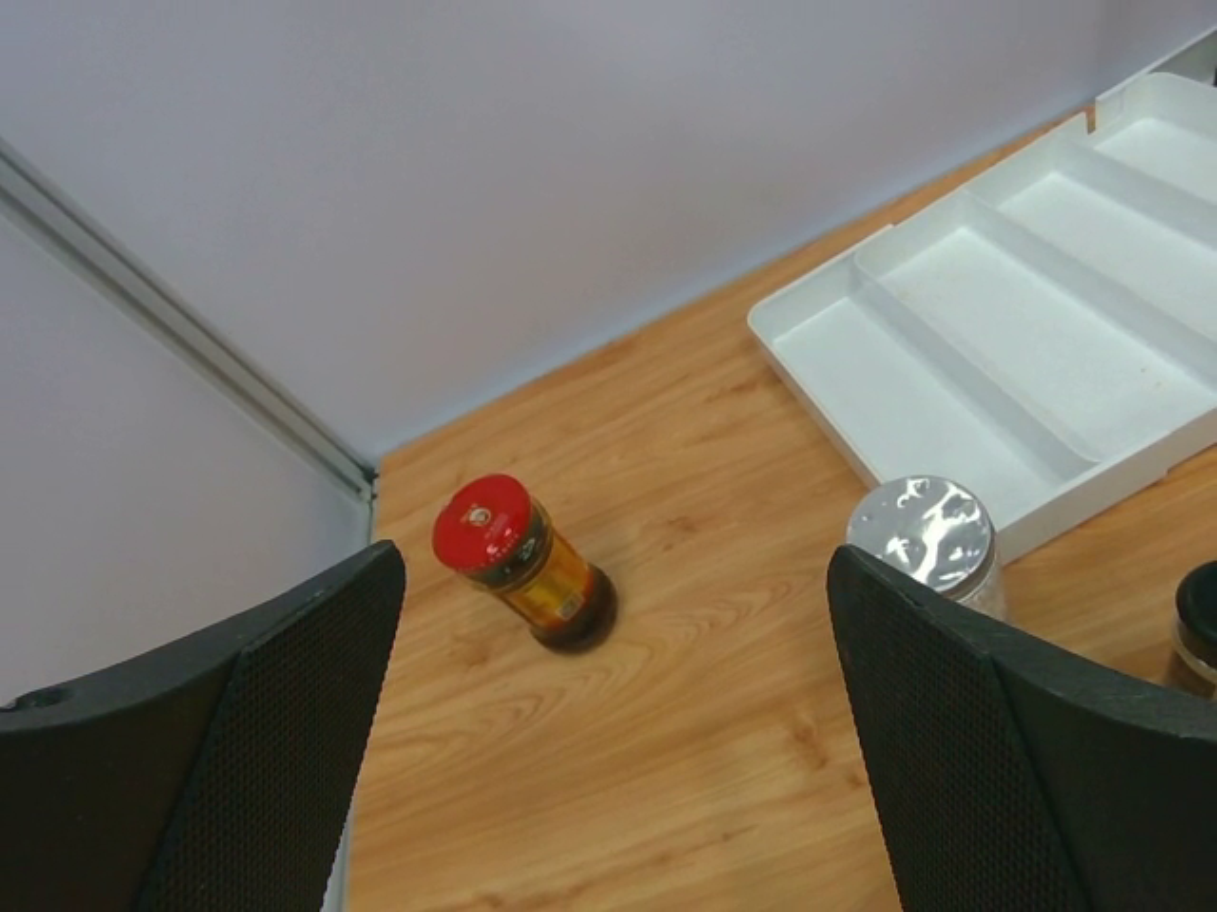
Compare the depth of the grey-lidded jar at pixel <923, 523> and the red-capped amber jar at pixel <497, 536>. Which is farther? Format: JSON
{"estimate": "red-capped amber jar"}
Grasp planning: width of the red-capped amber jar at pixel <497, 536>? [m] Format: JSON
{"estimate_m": 0.053}
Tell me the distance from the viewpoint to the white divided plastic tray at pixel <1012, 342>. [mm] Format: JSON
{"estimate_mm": 505}
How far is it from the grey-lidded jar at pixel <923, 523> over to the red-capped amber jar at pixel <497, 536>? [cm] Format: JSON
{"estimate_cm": 23.2}
